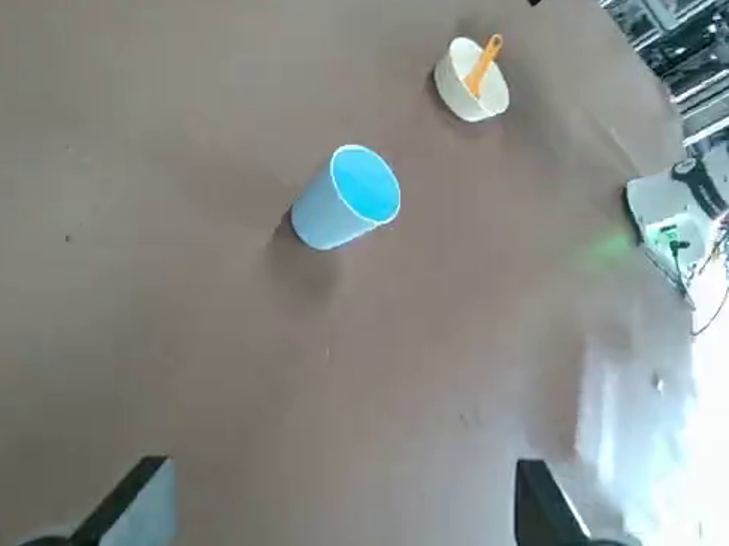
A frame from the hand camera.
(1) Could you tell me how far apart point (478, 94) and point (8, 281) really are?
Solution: About 642 millimeters.
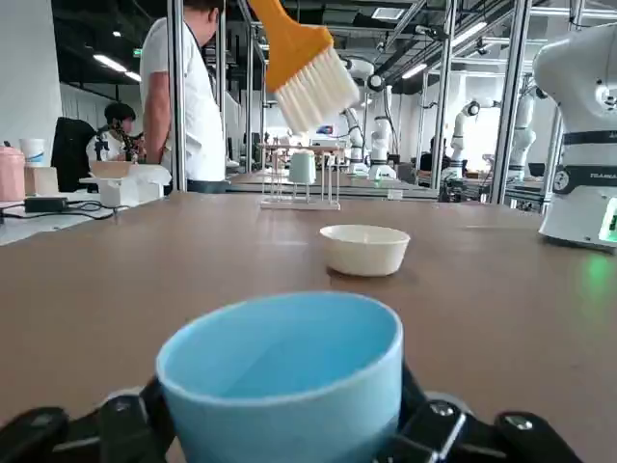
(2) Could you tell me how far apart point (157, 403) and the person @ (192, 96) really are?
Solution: About 1471 millimeters.
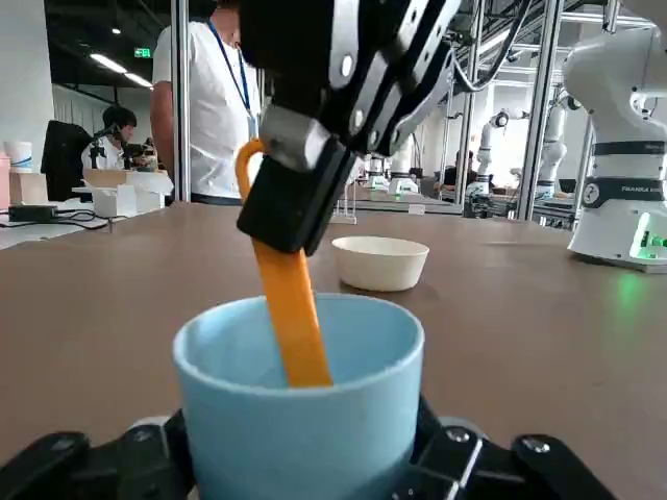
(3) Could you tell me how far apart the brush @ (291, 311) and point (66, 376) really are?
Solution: About 200 millimeters.
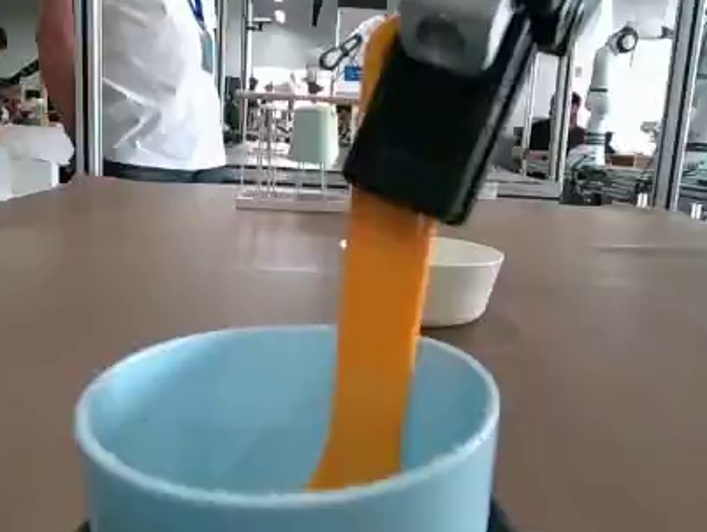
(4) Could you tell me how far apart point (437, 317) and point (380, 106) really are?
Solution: About 351 millimeters.
